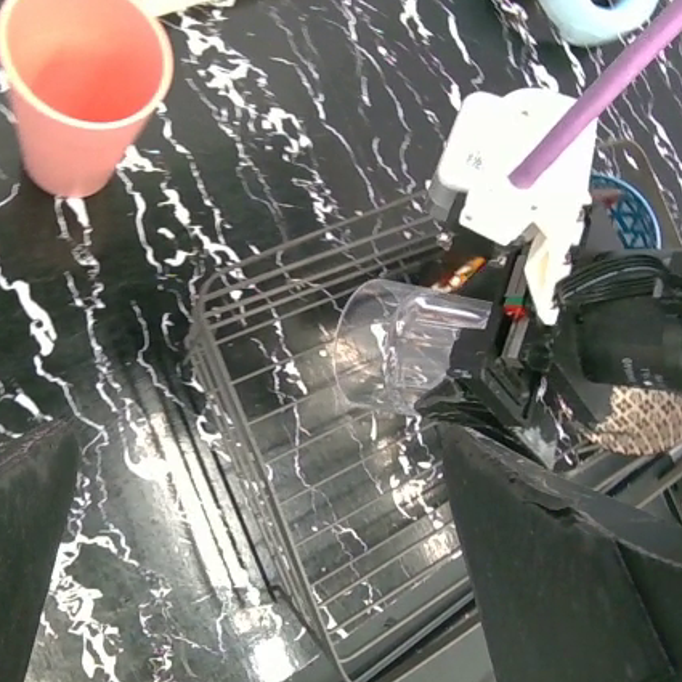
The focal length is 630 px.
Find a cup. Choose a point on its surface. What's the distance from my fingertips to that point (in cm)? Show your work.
Where the fingertips would meet: at (262, 437), depth ≈ 14.9 cm
Cup: at (84, 56), depth ≈ 37.5 cm
Ahead = object depth - fingertip depth = 37.5 - 14.9 = 22.6 cm
Right of the fingertips ≈ -11.1 cm
Down from the fingertips ≈ -20.0 cm
Total distance = √(ahead² + right² + down²) = √(22.6² + (-11.1)² + (-20.0)²) = 32.2 cm
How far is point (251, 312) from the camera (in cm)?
46.6
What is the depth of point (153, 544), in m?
0.420
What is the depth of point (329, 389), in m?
0.488
